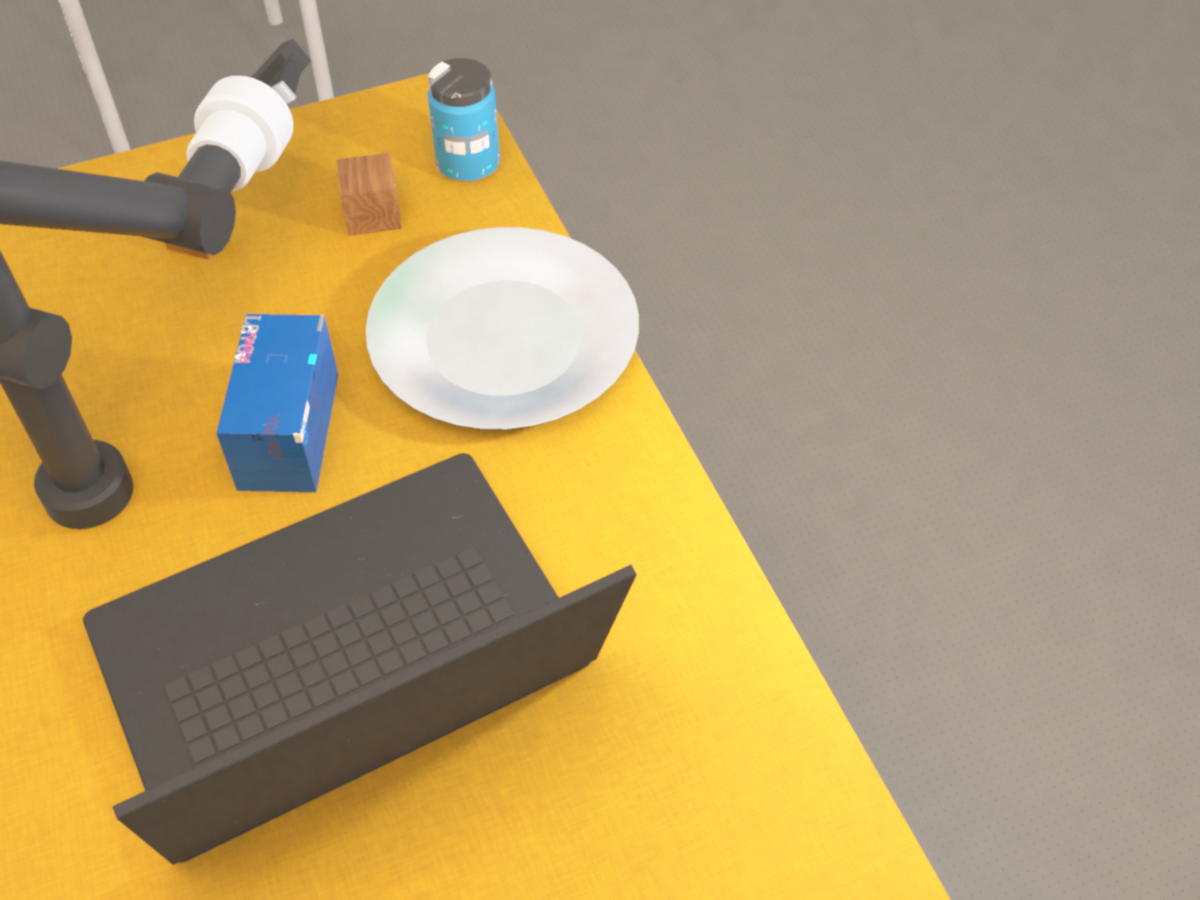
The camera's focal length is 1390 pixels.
more distant: the surface at (108, 54) or the plate at (502, 328): the surface at (108, 54)
sensor-to-laptop at (327, 643) distance: 109 cm
range delta the block at (368, 194) minus the box at (279, 403): 20 cm
viewer distance to the surface at (165, 160): 145 cm
farther item, the surface at (450, 608) vs the surface at (247, 65): the surface at (247, 65)
